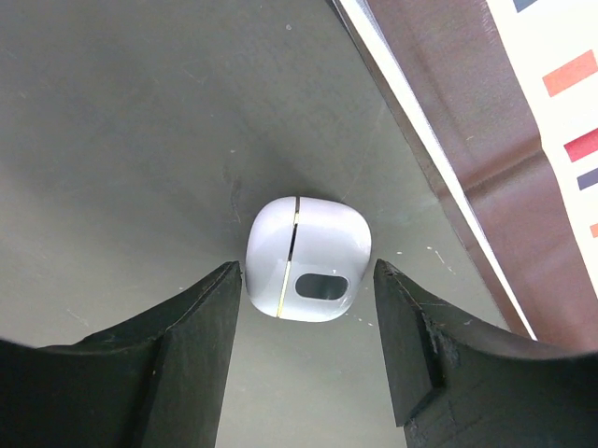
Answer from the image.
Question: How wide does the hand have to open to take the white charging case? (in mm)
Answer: 44

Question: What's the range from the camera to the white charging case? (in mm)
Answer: 125

